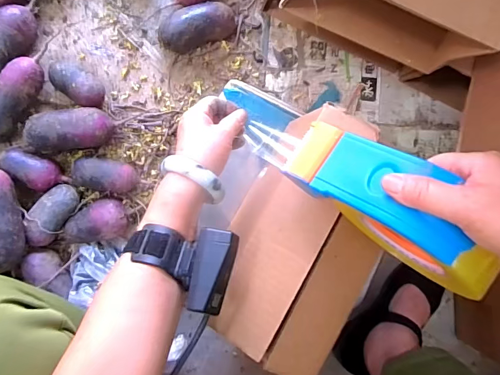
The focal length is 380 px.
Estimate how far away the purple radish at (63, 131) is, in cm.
60.8
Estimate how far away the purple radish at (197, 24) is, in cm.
64.6
